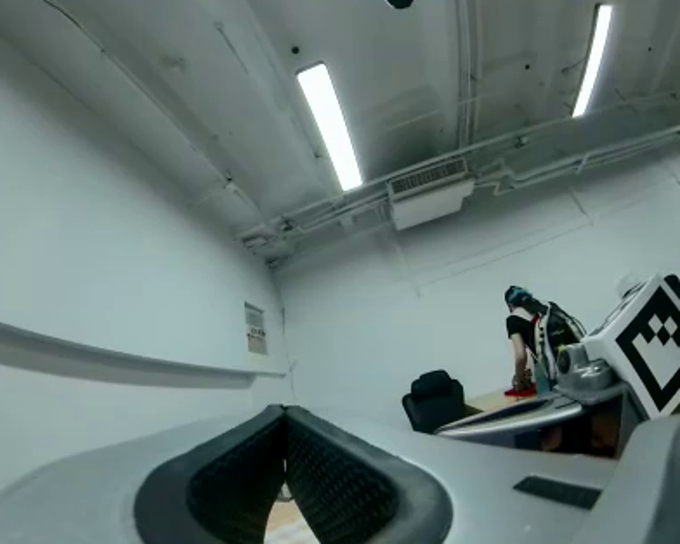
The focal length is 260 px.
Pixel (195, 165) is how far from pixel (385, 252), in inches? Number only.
94.5
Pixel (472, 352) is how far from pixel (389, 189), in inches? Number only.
77.7
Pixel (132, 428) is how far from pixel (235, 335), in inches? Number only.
48.0
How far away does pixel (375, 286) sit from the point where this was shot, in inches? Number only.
127.9
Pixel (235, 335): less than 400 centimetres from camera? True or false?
true
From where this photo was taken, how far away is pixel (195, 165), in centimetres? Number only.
193.4
